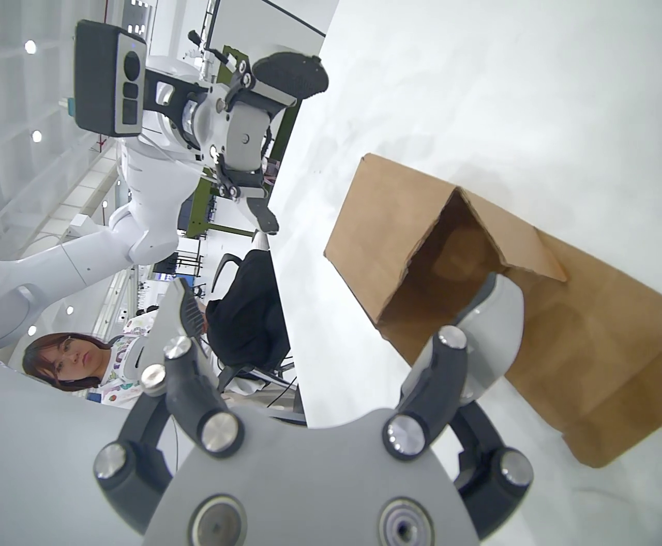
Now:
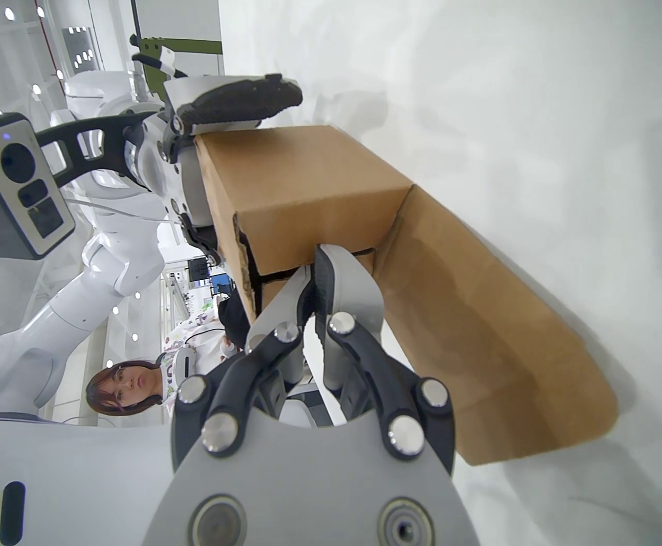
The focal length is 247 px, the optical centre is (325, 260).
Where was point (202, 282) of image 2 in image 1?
[164, 276]
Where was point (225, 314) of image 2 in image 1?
[214, 313]
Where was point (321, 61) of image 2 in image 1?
[433, 151]
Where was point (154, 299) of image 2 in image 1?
[107, 278]
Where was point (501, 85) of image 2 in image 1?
[574, 221]
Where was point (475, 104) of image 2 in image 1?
[555, 225]
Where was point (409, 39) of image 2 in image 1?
[519, 172]
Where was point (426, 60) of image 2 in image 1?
[528, 189]
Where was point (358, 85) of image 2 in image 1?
[466, 180]
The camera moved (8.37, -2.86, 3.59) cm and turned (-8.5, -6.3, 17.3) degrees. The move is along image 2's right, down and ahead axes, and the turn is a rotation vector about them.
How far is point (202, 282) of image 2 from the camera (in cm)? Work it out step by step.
In image 1: (164, 276)
Lens distortion: small
Without the rotation = (164, 276) rotated by (8.5, 6.3, -17.3) degrees = (207, 280)
Parallax in x = 207 - 202 = 5 px, too small to triangulate
Estimated depth ~ 562.7 cm
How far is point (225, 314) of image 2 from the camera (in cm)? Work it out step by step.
In image 1: (214, 313)
Lens distortion: small
Without the rotation = (214, 313) rotated by (8.5, 6.3, -17.3) degrees = (261, 299)
Parallax in x = 261 - 225 = 36 px
Pixels from centre = 261 - 325 = -64 px
Depth = (focal length * move right - pixels from centre * move ahead) / parallax = (247 * 8.37 - (-64) * 3.59) / 36 = (2067.39 - (-229.76)) / 36 = 2297.15 / 36 = 63.8 cm
